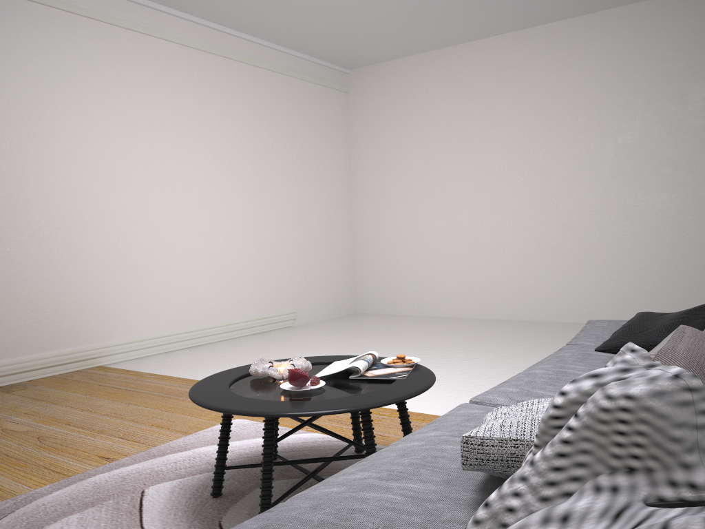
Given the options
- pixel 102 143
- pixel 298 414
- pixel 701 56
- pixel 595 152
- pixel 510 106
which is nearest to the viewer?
pixel 298 414

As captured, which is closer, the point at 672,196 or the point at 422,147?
the point at 672,196

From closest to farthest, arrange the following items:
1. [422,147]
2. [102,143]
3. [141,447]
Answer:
[141,447] < [102,143] < [422,147]

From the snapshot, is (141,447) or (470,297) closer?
(141,447)

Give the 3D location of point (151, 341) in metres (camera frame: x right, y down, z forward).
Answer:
(-2.04, 0.69, 5.52)

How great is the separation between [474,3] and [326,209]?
2999mm

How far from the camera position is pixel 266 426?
2.06 m

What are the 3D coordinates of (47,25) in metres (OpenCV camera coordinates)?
(-2.59, -1.89, 4.80)

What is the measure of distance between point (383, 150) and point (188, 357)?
3.75 m

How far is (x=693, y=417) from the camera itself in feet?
1.86

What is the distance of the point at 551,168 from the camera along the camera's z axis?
21.7 ft

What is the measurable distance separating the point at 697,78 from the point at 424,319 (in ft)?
12.3

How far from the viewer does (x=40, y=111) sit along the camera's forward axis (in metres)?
4.75

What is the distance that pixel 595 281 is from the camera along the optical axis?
642cm

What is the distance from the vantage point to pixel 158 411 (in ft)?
11.9

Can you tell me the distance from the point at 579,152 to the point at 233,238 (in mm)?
3751

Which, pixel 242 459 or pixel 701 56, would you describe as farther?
pixel 701 56

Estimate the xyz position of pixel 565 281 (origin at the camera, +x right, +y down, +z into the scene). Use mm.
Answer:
(2039, 175, 6592)

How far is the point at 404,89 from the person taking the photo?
758cm

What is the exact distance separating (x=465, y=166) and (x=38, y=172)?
4426 millimetres

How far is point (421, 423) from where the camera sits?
10.5ft

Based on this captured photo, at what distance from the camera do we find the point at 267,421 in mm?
2062

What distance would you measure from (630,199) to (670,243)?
586mm
